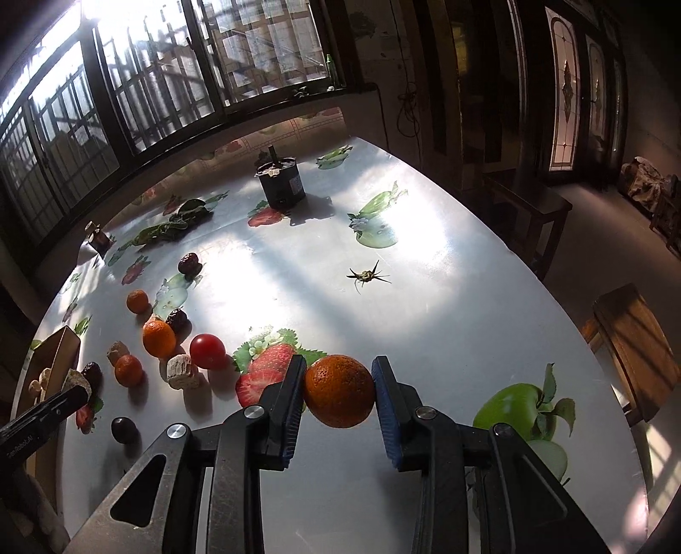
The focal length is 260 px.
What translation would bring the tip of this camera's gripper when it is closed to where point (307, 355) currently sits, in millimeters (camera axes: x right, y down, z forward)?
(-22, 8, 56)

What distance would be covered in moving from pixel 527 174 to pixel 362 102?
0.89 metres

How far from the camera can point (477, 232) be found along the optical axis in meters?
0.18

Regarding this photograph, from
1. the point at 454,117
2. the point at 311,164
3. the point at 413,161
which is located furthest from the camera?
the point at 413,161

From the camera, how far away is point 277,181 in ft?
1.08

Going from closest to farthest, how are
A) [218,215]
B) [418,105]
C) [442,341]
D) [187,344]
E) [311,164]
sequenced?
[442,341]
[187,344]
[218,215]
[311,164]
[418,105]

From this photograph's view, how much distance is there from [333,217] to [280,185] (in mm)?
98

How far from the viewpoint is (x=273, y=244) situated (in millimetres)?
295

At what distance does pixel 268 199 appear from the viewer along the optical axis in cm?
36.2

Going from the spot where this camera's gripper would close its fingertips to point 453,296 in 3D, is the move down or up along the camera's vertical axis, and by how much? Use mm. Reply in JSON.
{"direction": "up", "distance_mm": 35}

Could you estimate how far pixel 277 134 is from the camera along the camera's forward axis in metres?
0.52

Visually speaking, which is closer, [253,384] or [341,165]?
[253,384]

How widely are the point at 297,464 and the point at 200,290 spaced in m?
0.22

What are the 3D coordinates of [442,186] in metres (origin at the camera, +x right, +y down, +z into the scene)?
(0.575, -0.584, 1.248)

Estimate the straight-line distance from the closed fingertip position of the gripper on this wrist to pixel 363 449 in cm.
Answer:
5.6

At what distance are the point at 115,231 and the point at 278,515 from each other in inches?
33.07

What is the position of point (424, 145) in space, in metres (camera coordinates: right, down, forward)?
(0.479, -0.809, 1.204)

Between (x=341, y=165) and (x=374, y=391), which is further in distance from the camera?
(x=341, y=165)

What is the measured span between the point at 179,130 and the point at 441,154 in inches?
54.08

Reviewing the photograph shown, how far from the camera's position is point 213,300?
25.2 cm

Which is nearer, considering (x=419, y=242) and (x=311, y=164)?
(x=419, y=242)

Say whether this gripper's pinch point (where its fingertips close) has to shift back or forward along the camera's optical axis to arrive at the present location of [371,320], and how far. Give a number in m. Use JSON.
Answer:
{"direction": "forward", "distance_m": 0.065}

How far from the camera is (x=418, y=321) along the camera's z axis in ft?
0.60

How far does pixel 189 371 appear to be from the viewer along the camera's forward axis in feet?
0.57

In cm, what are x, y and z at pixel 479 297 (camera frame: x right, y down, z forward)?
(10.1, 0.2, 16.5)

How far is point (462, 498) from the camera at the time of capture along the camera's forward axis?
42 mm

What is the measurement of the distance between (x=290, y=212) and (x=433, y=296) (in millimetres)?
238
